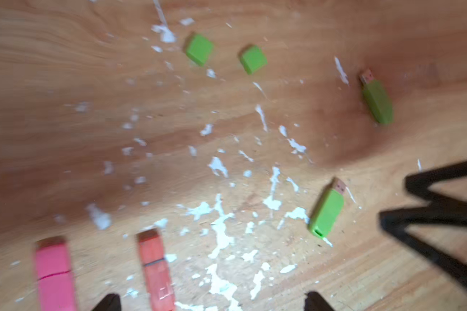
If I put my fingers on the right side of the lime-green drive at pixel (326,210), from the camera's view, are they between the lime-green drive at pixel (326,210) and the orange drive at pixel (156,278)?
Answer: no
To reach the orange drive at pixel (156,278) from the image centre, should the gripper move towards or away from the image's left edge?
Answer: towards
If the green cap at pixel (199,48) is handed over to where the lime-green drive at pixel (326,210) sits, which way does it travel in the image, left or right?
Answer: right
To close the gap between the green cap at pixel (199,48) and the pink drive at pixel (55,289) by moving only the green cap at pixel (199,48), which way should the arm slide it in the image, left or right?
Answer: left
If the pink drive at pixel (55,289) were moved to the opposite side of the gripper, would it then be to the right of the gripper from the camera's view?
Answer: yes
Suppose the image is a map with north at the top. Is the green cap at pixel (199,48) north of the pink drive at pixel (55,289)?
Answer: yes
